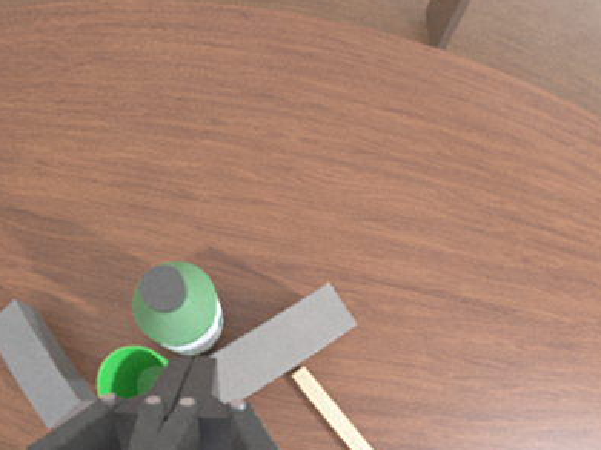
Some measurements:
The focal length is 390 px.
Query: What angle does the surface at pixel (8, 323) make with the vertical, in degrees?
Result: Approx. 90 deg
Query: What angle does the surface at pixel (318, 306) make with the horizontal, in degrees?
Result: Approx. 0 deg
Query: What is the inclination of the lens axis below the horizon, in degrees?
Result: Approx. 65 deg
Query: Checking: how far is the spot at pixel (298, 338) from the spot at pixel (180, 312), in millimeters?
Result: Approx. 101 millimetres
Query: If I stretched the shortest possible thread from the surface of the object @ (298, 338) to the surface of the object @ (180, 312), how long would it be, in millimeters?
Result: Approx. 13 millimetres
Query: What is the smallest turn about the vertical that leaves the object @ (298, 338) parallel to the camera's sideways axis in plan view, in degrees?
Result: Approx. 34 deg
